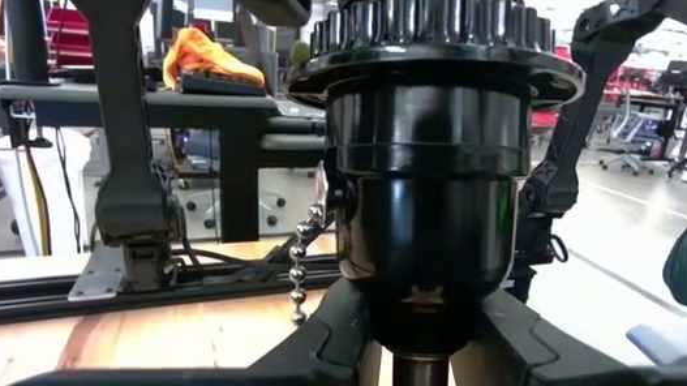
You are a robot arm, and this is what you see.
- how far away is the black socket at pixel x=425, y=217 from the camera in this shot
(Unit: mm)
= 77
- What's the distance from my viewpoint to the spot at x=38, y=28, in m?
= 0.779
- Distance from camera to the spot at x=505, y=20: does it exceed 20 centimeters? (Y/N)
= N
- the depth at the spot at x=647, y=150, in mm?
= 4744
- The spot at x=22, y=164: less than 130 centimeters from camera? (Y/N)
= Y
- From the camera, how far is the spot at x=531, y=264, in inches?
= 27.6
